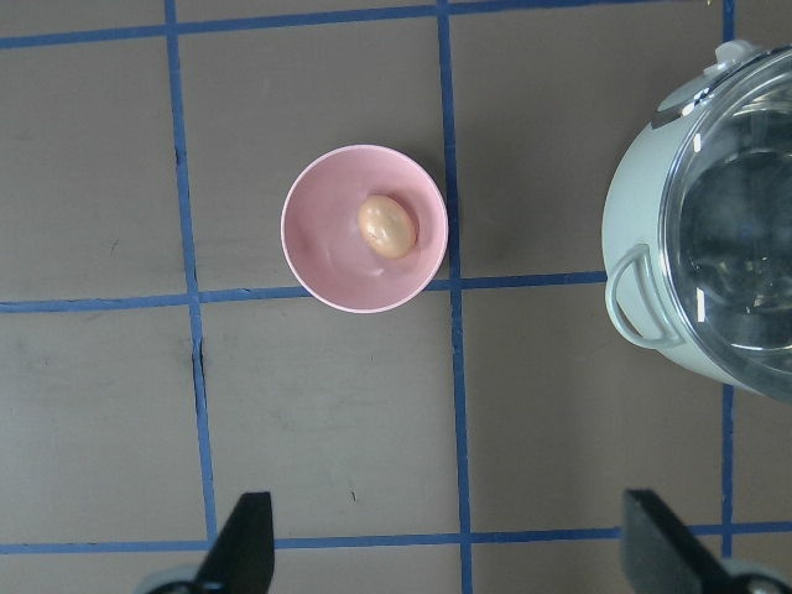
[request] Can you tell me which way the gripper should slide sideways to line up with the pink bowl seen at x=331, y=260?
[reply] Left
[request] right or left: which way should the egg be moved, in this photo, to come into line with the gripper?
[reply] Right
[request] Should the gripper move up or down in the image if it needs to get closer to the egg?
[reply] Up
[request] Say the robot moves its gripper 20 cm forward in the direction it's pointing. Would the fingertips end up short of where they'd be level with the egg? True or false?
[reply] True
